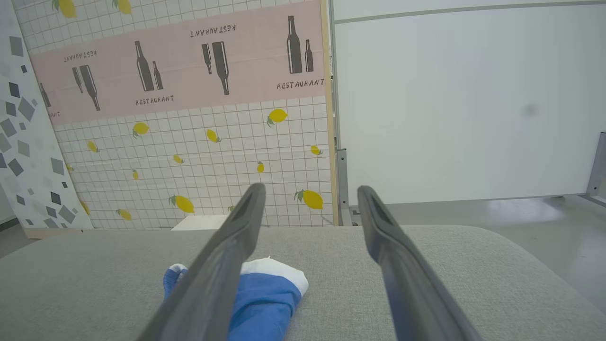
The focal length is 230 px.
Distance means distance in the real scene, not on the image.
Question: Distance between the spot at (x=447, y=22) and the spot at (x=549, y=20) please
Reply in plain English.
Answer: A straight line from the spot at (x=447, y=22) to the spot at (x=549, y=20) would be 37.7cm long.

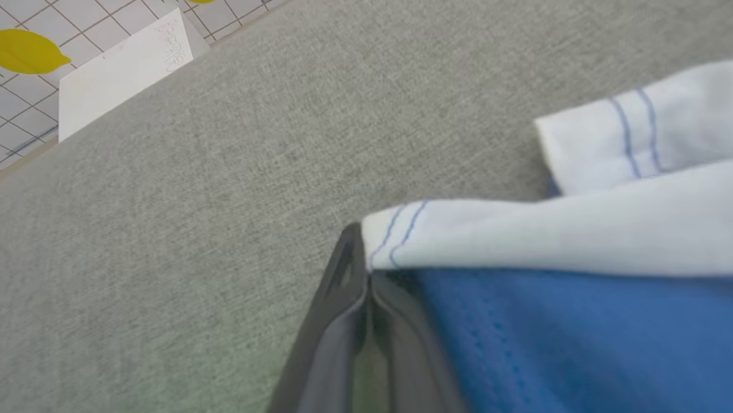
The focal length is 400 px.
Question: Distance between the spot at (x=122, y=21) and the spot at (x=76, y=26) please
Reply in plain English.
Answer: A straight line from the spot at (x=122, y=21) to the spot at (x=76, y=26) would be 6.4cm long.

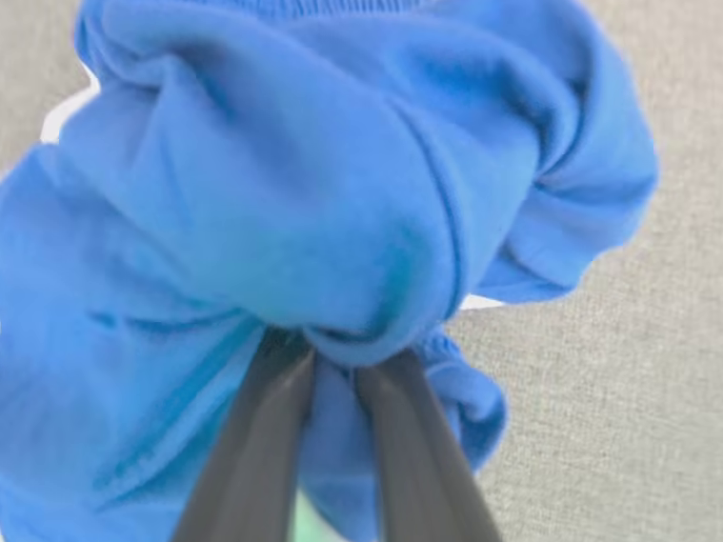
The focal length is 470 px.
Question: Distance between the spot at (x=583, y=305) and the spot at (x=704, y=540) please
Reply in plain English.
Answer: A straight line from the spot at (x=583, y=305) to the spot at (x=704, y=540) would be 9.4cm long.

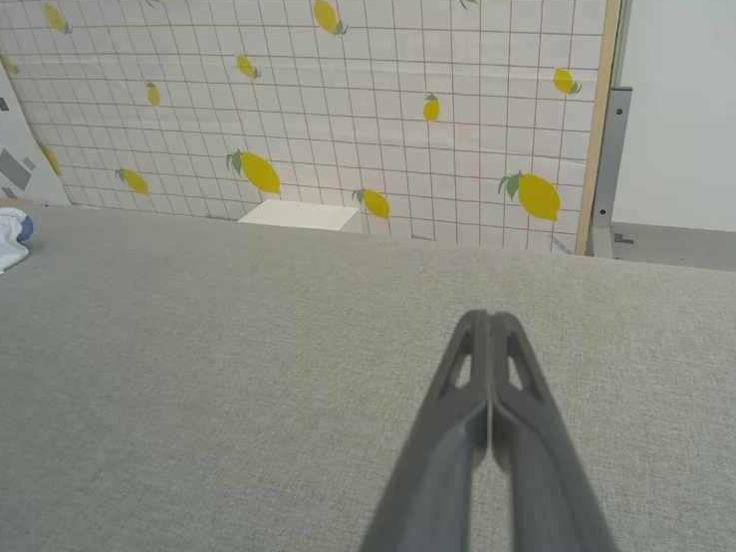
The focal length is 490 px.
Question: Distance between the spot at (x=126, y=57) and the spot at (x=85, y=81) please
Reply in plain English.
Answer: A straight line from the spot at (x=126, y=57) to the spot at (x=85, y=81) would be 13.8cm long.

